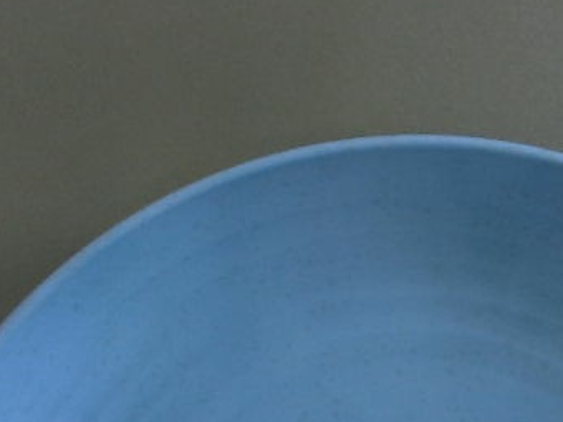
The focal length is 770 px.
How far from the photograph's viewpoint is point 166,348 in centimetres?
18.0

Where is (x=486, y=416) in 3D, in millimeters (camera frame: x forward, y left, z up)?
(173, -48, -48)

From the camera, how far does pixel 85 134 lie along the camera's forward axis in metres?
0.212

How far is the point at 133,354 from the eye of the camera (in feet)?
0.586

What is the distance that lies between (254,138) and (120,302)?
0.190 feet

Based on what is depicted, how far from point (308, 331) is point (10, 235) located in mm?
84

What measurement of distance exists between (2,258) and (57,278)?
0.047 metres

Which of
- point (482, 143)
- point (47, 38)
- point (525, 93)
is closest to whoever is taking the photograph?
point (482, 143)

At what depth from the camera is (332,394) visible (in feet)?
0.588

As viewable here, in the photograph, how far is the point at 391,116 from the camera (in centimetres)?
20.1

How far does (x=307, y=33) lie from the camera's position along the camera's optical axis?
0.211 meters

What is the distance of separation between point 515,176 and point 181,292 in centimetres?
8.0

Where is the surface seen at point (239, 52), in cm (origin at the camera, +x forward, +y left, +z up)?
(21.2, 1.1, 4.3)

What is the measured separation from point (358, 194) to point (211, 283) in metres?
0.040

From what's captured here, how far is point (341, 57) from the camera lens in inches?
8.18

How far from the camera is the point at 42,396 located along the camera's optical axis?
172 millimetres

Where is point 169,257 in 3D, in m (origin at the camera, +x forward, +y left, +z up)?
(0.176, 0.025, -0.011)

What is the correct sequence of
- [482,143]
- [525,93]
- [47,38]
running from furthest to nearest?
[47,38] > [525,93] > [482,143]

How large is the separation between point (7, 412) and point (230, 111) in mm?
93

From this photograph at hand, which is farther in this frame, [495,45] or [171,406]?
[495,45]

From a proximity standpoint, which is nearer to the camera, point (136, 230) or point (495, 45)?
point (136, 230)

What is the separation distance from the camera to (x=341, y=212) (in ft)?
0.579

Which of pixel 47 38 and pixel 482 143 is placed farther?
pixel 47 38
